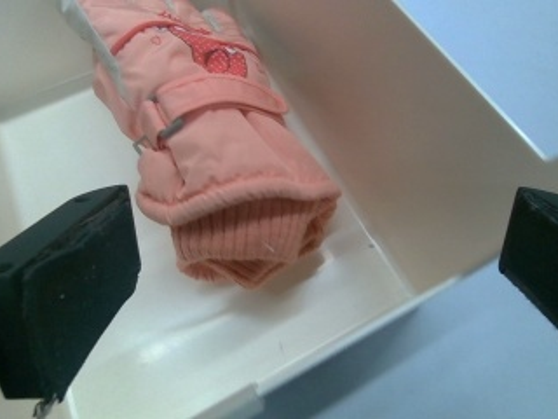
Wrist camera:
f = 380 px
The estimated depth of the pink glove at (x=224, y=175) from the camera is 15.3 cm.
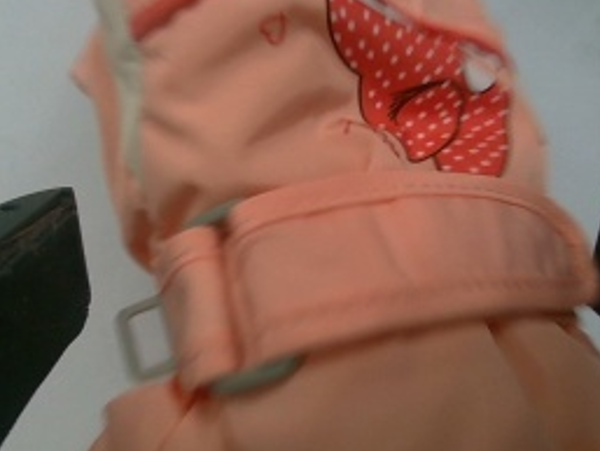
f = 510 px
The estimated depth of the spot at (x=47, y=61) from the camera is 18.1 cm.
